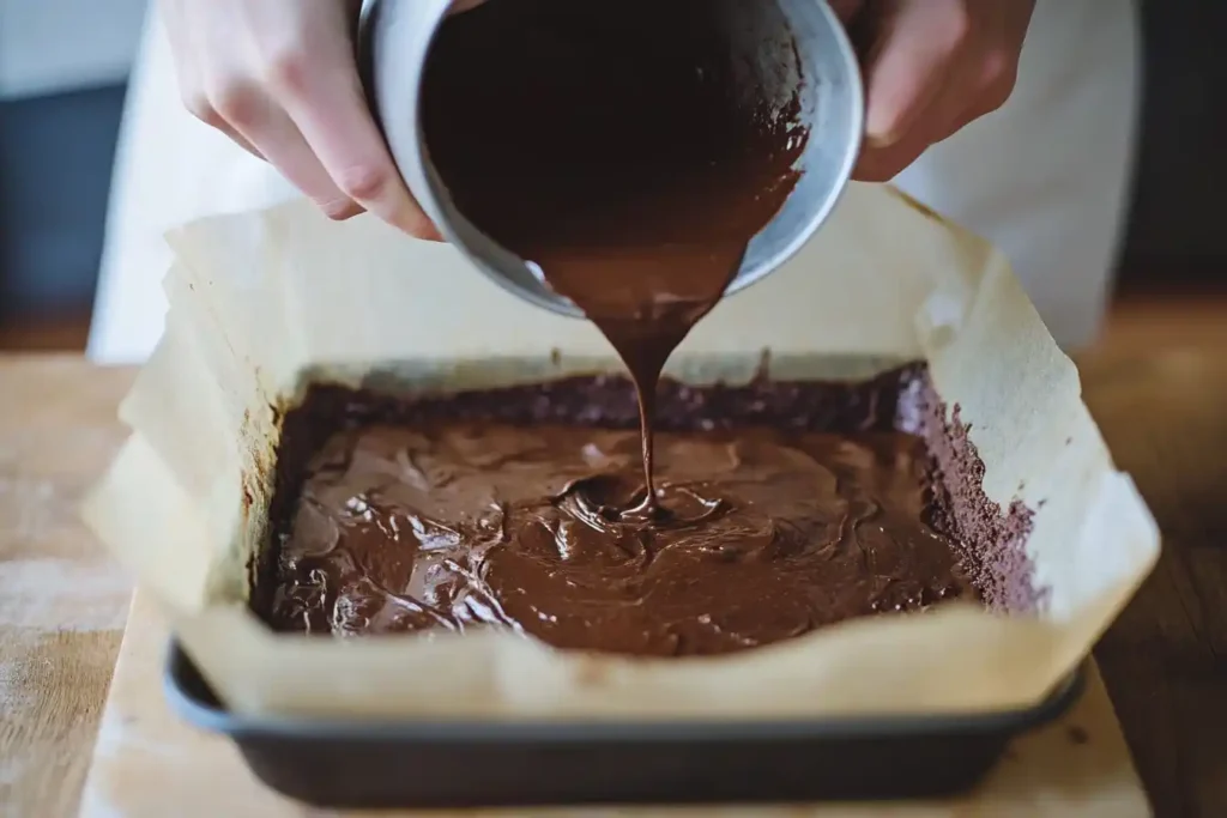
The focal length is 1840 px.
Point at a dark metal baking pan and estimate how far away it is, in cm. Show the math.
Location: (614, 755)
Edges: (171, 706), (1056, 717)
Size in the image = √((1056 - 171)² + (717 - 706)²) = 885 px
Actual size ≈ 22.4 cm
Depth = focal length · actual size / size in the image = 1840 · 22.4 / 885 = 46.6 cm
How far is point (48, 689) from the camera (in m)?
0.528
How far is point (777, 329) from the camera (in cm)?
64.6
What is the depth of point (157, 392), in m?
0.535
